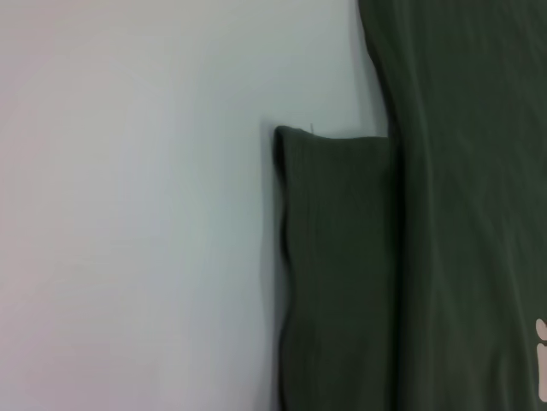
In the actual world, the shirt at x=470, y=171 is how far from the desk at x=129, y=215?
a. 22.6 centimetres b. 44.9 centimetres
a.

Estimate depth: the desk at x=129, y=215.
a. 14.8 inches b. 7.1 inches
b.

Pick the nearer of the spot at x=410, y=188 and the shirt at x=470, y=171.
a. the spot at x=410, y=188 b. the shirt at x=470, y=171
a.

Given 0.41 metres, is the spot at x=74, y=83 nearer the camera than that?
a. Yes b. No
a.

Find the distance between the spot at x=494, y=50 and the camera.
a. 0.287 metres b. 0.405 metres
b.

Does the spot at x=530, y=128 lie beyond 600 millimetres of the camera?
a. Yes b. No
b.

